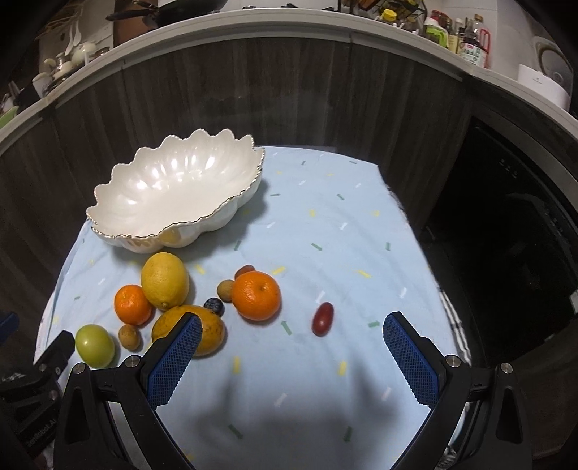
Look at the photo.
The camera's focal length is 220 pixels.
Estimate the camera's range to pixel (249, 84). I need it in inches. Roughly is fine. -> Approximately 17 inches.
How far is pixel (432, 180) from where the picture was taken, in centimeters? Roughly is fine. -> About 65 centimeters.
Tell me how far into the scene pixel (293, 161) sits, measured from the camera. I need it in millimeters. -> I'd say 408 millimeters.
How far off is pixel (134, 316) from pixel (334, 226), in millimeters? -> roughly 266 millimeters
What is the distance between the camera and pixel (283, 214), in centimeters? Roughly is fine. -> Its depth is about 31 centimeters.
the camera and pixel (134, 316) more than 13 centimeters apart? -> Yes.
